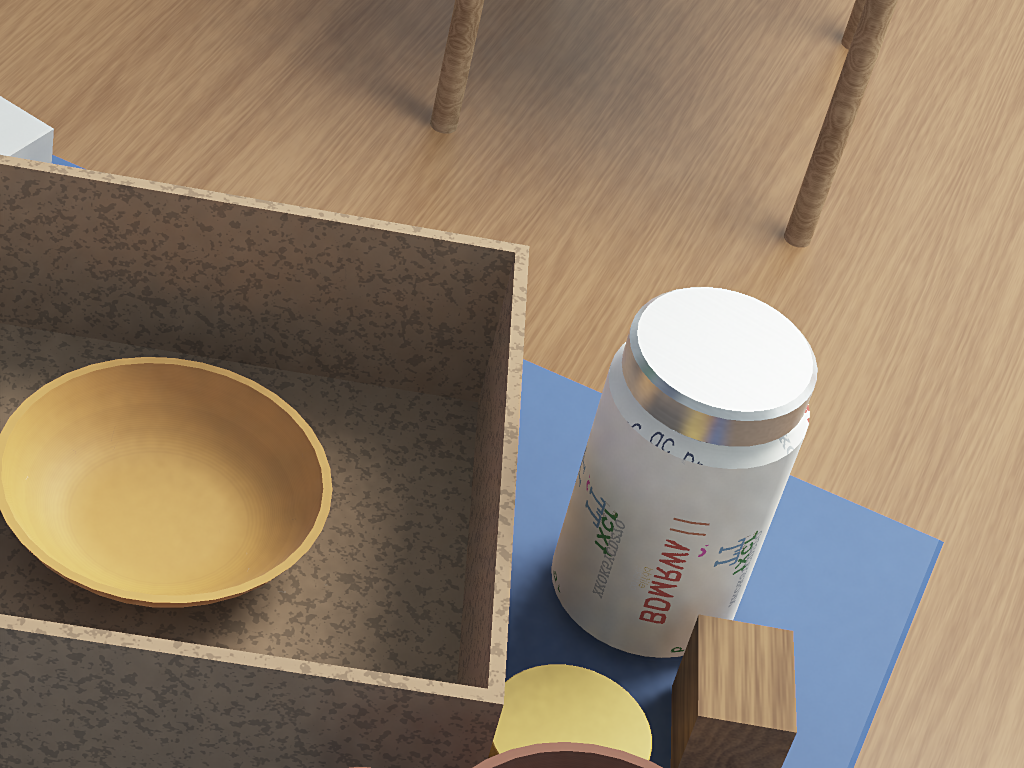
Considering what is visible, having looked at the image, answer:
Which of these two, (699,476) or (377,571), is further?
(377,571)

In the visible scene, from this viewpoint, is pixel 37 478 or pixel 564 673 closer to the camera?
pixel 564 673

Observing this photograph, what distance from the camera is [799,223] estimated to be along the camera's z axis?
2.301 m

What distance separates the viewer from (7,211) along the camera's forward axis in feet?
2.548

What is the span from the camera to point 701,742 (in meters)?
0.707

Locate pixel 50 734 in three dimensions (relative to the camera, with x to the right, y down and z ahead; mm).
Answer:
(-132, 100, 655)

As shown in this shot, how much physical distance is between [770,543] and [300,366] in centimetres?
17.9

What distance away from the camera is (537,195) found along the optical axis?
2302mm

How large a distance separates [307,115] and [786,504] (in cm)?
156.4

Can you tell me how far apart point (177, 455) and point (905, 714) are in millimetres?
1228

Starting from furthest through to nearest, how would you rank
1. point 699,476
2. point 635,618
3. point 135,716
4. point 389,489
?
point 389,489 → point 635,618 → point 699,476 → point 135,716

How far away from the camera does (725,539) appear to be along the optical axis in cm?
71.6

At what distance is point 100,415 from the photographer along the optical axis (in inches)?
30.38

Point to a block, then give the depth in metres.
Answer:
(734, 697), 0.706 metres

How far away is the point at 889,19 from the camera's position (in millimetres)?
2135

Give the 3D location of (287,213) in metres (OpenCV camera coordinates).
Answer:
(-0.076, -0.057, 0.772)

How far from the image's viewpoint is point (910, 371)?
7.261ft

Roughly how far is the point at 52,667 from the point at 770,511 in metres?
0.230
